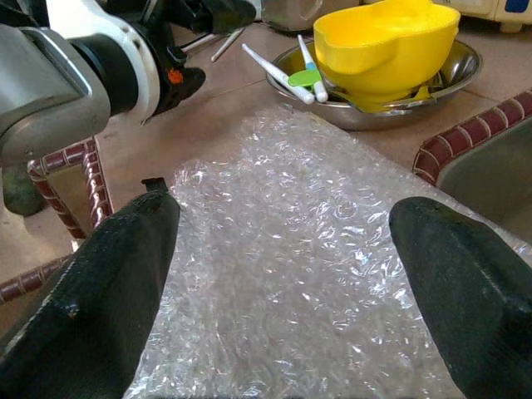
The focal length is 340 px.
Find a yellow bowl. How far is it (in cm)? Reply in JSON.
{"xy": [379, 49], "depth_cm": 21.4}
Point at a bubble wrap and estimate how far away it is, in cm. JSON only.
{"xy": [288, 302], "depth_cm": 11.1}
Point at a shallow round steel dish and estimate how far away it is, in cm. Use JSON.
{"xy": [462, 66], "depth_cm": 24.3}
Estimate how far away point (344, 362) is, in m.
0.094
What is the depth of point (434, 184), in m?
0.201
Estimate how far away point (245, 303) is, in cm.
11.5
